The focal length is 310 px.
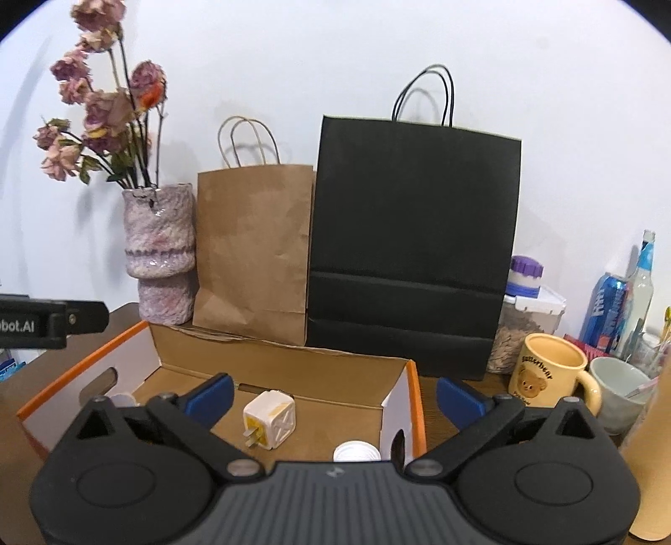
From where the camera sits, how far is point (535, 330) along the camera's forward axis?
369 millimetres

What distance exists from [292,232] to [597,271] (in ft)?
1.78

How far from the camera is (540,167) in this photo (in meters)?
0.39

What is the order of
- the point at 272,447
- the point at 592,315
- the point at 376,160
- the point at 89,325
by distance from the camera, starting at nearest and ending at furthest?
1. the point at 89,325
2. the point at 272,447
3. the point at 376,160
4. the point at 592,315

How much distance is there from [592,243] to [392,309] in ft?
1.31

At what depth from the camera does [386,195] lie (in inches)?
13.79

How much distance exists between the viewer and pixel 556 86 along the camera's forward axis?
12.82 inches

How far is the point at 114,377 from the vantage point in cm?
28.4

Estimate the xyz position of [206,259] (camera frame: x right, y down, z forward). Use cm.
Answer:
(-21.4, -7.1, 48.0)

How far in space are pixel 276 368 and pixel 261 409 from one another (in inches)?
3.00

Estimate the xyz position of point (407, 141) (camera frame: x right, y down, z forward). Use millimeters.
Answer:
(83, -190, 327)

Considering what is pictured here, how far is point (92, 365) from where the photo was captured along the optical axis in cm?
25.0

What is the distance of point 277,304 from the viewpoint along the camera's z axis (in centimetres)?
45.4

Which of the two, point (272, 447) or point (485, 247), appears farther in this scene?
point (485, 247)

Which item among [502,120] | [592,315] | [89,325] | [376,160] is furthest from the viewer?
[592,315]

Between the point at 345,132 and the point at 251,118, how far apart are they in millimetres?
209

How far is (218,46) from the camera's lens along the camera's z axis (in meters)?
0.39

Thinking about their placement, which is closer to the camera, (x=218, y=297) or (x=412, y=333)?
(x=412, y=333)

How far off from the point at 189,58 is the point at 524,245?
0.69m

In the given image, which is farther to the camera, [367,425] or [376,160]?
[376,160]

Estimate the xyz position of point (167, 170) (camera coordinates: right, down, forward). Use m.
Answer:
(-0.321, -0.252, 0.492)

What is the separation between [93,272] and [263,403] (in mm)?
669

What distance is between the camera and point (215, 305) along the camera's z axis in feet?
1.60
